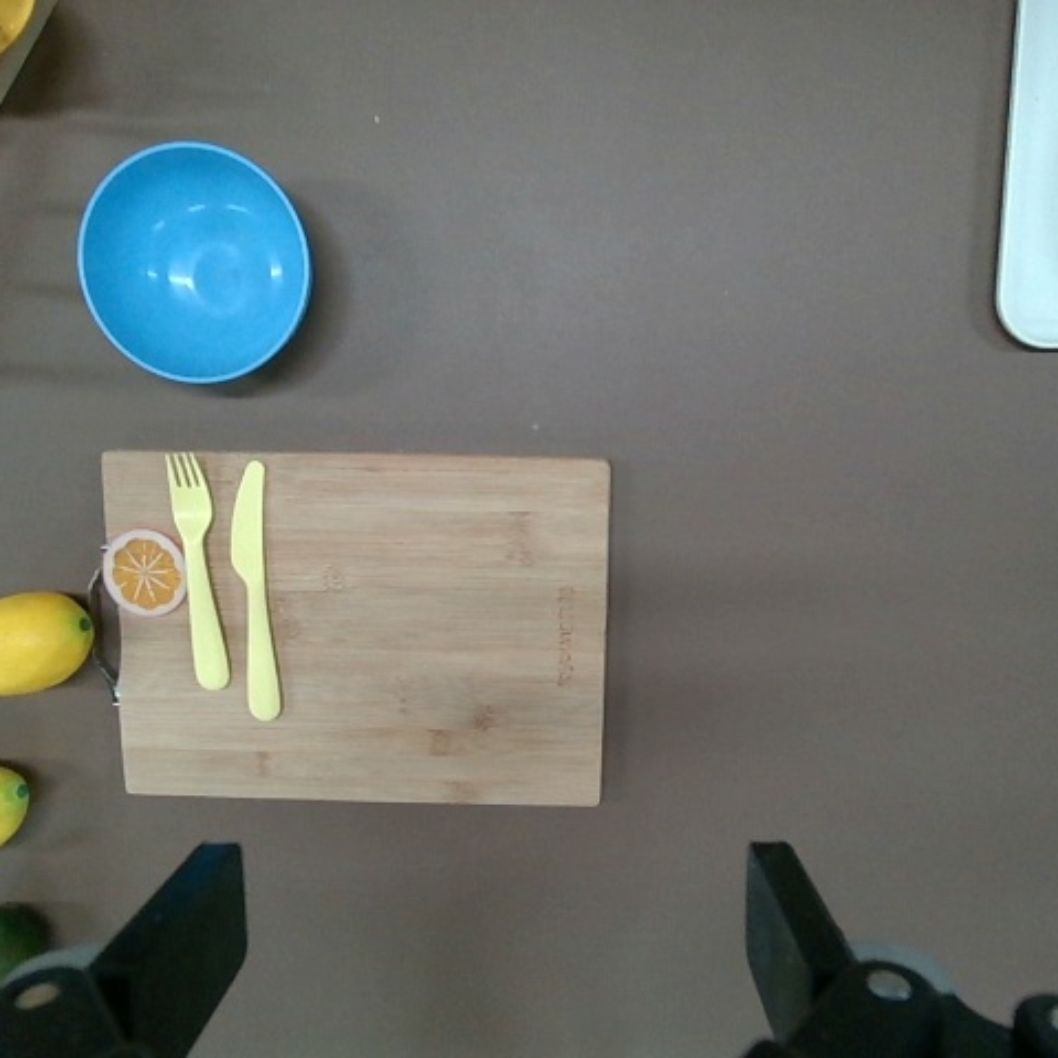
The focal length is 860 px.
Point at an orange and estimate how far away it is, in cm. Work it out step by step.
Pixel: (144, 567)
Edges: (144, 530), (144, 616)
Span in the image = 616 - 530 = 86 px
True span ~ 5.7 cm
Depth = focal length * true span / span in the image = 860 * 5.7 / 86 = 57.0 cm
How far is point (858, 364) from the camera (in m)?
0.548
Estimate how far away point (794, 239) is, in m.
0.536
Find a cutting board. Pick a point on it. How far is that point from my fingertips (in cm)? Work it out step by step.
Where the fingertips would meet: pixel (497, 861), depth ~ 16.4 cm
Cutting board: pixel (439, 583), depth ~ 56.0 cm
Ahead = object depth - fingertip depth = 56.0 - 16.4 = 39.6 cm
Right of the fingertips ~ -6.3 cm
Down from the fingertips ~ -3.3 cm
Straight-line distance = sqrt(ahead**2 + right**2 + down**2) = sqrt(39.6**2 + (-6.3)**2 + (-3.3)**2) = 40.2 cm
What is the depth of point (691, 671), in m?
0.581
